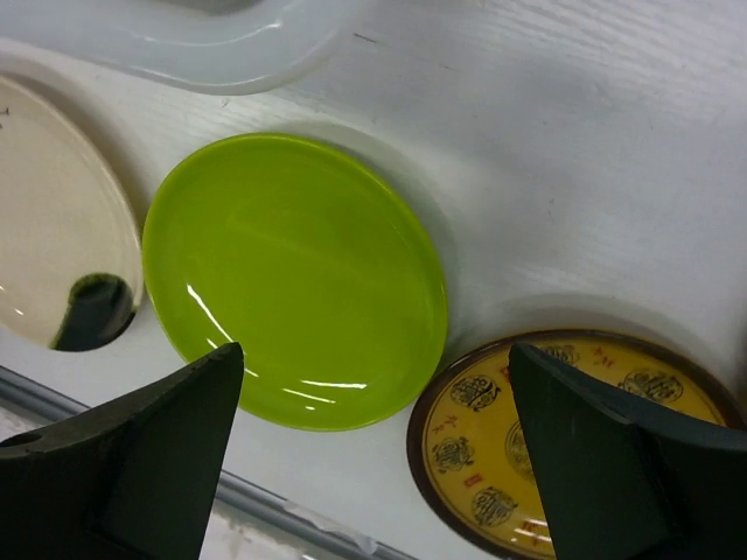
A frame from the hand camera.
**Question:** Estimate the camera's range to the cream plate at pixel (71, 268). Use cm.
**Answer:** About 25.6 cm from the camera.

**Question:** You're trying to reach the cream plate at pixel (71, 268). Move left or right?
**Answer:** The cream plate at pixel (71, 268)? left.

**Question:** The lime green plate at pixel (284, 251) within 4 cm of the fingers' ends?
**Answer:** no

